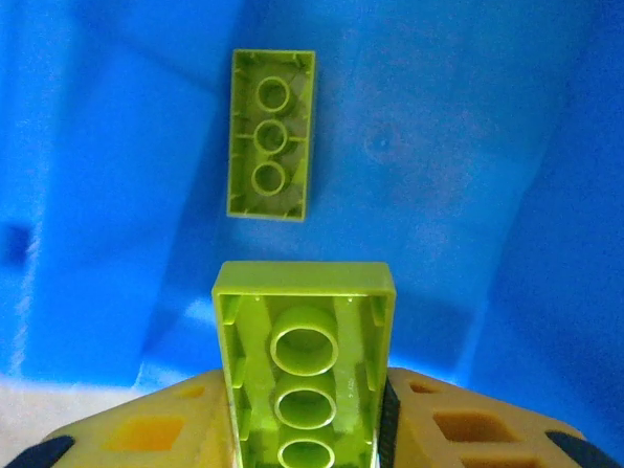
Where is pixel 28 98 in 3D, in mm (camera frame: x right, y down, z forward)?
(-54, -26, 76)

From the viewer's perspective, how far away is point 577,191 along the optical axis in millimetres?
142

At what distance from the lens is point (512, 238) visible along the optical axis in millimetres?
175

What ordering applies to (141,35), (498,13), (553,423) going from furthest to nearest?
(498,13) > (141,35) > (553,423)

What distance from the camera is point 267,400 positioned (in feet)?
0.28

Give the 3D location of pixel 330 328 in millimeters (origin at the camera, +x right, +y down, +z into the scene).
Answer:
(3, 17, 76)

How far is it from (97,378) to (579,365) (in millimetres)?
138

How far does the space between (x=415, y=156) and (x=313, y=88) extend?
0.05 m

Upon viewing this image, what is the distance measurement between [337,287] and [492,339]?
127 millimetres

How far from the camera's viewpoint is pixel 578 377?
116 millimetres

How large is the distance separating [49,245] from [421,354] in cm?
15.7

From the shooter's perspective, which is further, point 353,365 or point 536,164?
point 536,164

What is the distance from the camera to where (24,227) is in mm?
80

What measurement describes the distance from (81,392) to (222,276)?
19.6 cm

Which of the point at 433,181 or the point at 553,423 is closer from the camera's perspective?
the point at 553,423

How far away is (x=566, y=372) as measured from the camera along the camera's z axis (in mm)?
121

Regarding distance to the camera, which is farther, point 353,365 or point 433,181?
point 433,181

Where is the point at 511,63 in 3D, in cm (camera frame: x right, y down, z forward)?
(7.9, -6.8, 16.5)

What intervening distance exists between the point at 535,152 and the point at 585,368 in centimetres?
9.1

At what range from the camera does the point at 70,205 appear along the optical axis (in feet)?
0.29

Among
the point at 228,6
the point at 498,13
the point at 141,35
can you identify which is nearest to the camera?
the point at 141,35

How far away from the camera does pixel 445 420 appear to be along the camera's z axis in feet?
0.23

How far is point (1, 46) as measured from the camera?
74 millimetres
